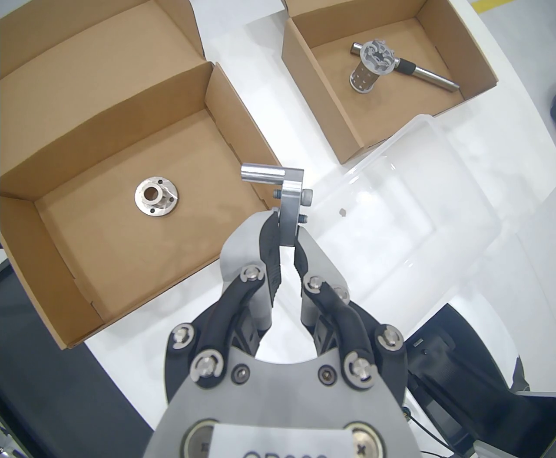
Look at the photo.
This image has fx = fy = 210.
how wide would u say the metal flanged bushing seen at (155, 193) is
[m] approx. 0.059m
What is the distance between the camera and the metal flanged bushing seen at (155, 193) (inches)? approx. 11.7in
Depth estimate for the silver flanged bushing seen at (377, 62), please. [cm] approx. 29.4cm
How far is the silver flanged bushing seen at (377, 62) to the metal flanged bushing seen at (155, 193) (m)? approx. 0.380m
